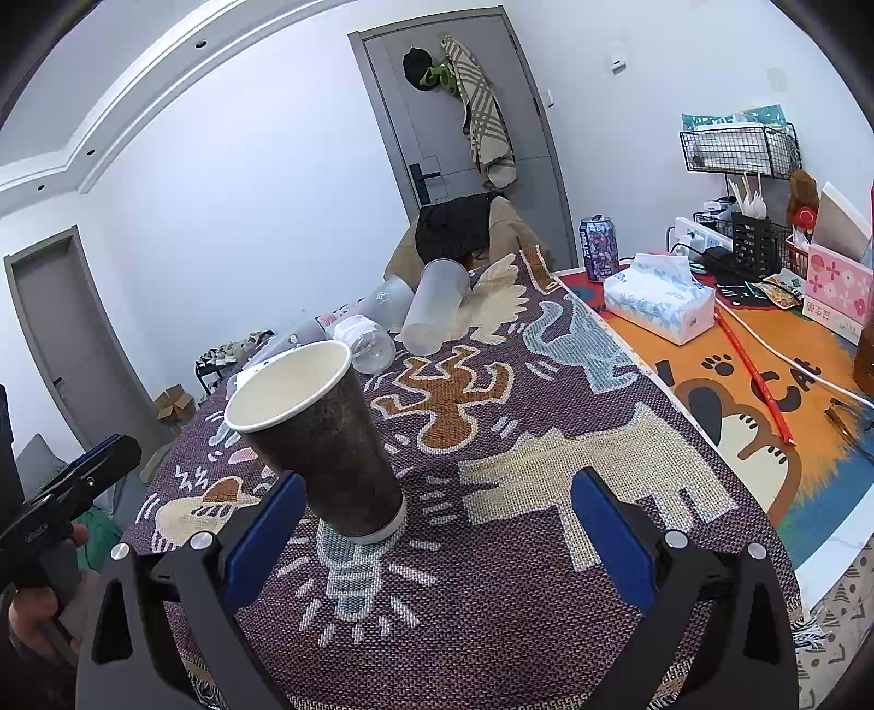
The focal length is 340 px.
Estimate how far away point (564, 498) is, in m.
0.214
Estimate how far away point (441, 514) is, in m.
0.239
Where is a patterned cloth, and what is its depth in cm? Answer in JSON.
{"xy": [484, 122], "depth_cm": 130.1}
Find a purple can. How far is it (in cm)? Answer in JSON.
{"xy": [596, 232], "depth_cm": 48.1}
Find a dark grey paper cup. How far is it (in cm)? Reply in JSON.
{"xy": [301, 413], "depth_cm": 15.4}
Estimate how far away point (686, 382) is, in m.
0.274
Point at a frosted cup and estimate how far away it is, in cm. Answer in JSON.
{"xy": [444, 284], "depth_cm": 52.5}
